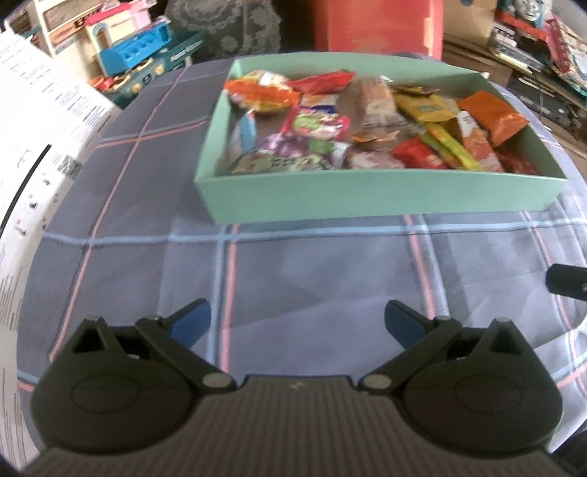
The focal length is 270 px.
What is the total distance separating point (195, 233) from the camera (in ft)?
0.75

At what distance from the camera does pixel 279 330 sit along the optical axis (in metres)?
0.18

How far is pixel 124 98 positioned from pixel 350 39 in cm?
60.1

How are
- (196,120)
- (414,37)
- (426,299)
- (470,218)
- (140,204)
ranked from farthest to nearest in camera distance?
(414,37)
(196,120)
(140,204)
(470,218)
(426,299)

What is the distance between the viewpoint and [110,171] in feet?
0.93

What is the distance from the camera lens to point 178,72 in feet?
1.42

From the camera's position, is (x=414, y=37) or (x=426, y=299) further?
(x=414, y=37)

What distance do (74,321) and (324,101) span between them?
1.175 ft

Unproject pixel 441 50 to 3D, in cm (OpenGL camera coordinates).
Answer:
(39.4, 50.2, -53.4)

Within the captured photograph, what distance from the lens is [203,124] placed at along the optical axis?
0.31 meters

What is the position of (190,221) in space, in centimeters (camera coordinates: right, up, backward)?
(-9.5, 1.3, -23.5)

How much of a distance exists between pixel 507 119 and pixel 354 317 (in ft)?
1.01

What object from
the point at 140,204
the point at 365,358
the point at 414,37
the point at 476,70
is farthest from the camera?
the point at 476,70

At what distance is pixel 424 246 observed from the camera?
21.3 cm

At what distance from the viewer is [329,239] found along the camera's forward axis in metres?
0.22

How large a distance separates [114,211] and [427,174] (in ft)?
0.99

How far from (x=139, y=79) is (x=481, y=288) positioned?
2.782ft

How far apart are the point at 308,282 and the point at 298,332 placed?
3.9 cm

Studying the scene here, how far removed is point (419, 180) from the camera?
19.1 cm

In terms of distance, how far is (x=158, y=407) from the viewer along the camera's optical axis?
0.05 meters

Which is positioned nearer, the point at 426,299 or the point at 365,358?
the point at 365,358

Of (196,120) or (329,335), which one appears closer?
(329,335)

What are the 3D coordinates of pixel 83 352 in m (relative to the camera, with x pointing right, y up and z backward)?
(-0.070, -0.039, -0.063)
